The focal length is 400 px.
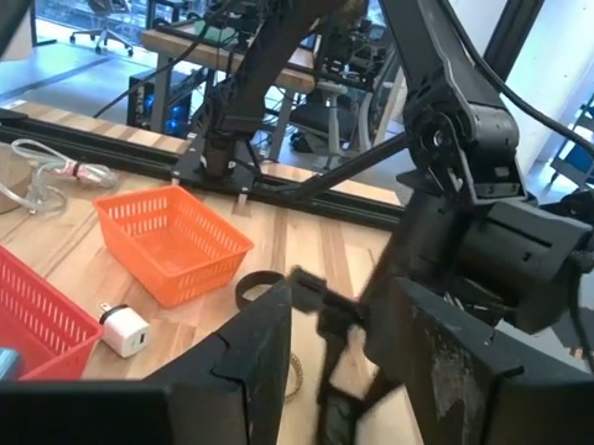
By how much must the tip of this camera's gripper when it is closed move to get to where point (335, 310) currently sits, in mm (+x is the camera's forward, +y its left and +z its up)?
(210, -18, -51)

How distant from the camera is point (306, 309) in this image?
32.1 cm

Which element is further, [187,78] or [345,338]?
[187,78]

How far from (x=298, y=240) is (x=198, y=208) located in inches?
6.39

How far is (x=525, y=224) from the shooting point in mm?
246

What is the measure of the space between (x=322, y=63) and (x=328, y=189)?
1694 millimetres

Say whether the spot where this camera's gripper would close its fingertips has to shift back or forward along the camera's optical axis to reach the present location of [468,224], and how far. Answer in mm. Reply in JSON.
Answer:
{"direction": "forward", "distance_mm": 164}

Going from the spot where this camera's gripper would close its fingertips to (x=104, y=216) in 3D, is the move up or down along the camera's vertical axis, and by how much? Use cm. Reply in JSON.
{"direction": "up", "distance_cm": 2.6}

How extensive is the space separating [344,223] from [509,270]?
434 millimetres

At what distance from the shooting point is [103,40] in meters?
4.190

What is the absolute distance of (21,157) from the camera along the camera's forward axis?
0.525 m

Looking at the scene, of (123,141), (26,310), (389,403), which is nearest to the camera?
(26,310)

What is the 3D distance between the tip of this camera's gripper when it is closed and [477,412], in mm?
50

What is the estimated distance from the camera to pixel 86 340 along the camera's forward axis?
0.289 m

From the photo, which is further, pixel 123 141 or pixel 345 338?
pixel 123 141

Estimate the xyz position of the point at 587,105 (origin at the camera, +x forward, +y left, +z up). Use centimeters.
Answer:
(386.4, -288.1, 116.1)

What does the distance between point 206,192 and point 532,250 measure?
1.637 ft

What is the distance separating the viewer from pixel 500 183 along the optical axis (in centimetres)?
28.3

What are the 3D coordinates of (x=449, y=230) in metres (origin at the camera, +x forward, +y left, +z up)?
(0.279, -0.108, -0.006)

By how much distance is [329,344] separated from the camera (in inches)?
12.84

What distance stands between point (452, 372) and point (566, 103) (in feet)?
14.715

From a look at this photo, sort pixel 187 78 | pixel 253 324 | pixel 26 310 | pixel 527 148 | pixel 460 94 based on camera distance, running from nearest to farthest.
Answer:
pixel 253 324 → pixel 460 94 → pixel 26 310 → pixel 187 78 → pixel 527 148

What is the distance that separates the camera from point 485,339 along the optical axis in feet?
0.230

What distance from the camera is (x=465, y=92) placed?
0.902 ft

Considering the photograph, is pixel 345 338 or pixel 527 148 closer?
pixel 345 338

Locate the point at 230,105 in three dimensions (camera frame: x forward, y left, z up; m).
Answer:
(0.562, 0.092, 0.163)

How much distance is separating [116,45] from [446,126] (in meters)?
4.818
